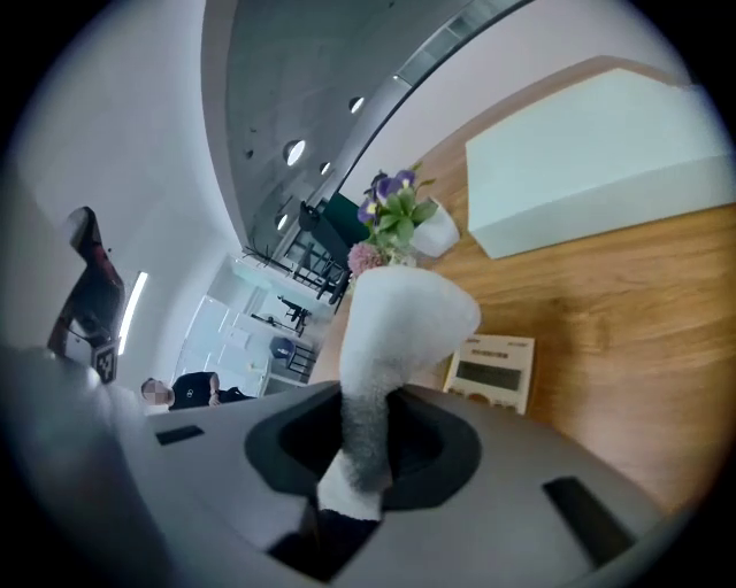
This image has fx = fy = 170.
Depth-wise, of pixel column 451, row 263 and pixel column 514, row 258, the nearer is pixel column 514, row 258.
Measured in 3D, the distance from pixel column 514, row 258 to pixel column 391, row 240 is 15.0 centimeters.
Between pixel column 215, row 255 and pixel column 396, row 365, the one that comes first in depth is pixel column 396, row 365.
